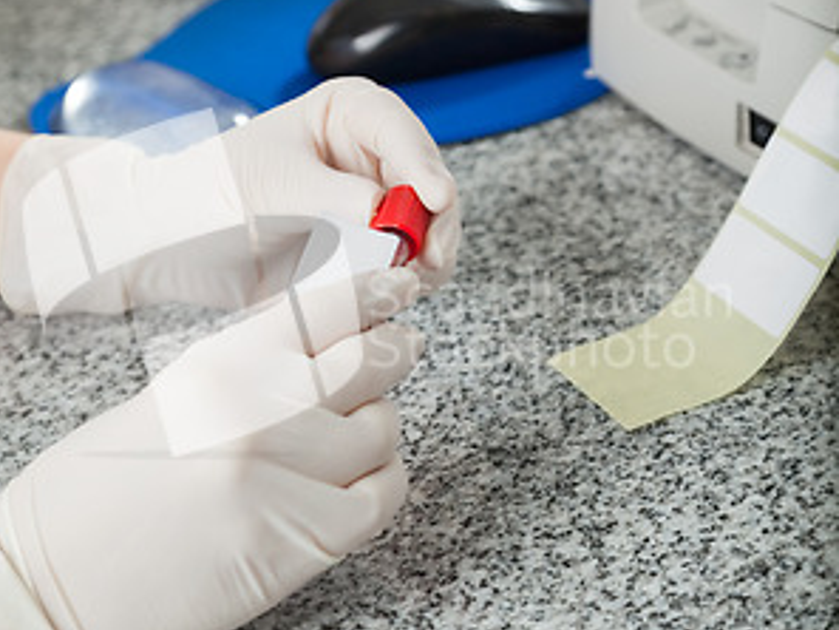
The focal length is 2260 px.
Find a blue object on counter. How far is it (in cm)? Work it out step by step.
Pixel: (284, 24)
Endpoints: (41, 97), (585, 63)
Span in the image = sqrt((585 - 41)**2 + (97 - 63)**2) = 545 px
Physical span ~ 23.8 cm
Depth = focal length * physical span / span in the image = 2260 * 23.8 / 545 = 98.7 cm
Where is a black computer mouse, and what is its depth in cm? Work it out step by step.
Pixel: (446, 18)
Endpoints: (310, 35), (588, 1)
Span in the image = sqrt((588 - 310)**2 + (35 - 1)**2) = 280 px
Physical span ~ 11.9 cm
Depth = focal length * physical span / span in the image = 2260 * 11.9 / 280 = 96.0 cm
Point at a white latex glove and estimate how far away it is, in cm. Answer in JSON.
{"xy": [214, 202], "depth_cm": 88.4}
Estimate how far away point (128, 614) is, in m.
0.743
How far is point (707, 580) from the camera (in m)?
0.767
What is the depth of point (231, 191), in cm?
88.2
